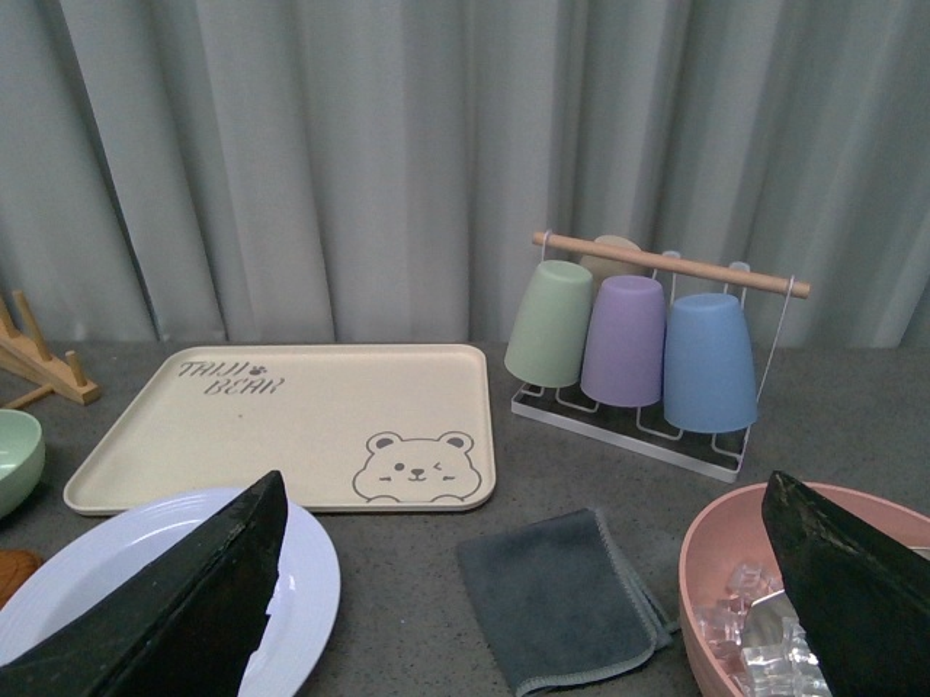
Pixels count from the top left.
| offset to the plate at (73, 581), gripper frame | 28.2 centimeters to the left, 26.7 centimeters down and 19.0 centimeters forward |
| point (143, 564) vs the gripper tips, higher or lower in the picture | lower |
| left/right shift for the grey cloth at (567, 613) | 6.3 centimeters to the right |
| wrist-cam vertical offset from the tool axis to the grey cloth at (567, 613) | 29.0 centimeters down |
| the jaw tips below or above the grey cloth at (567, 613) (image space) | above |
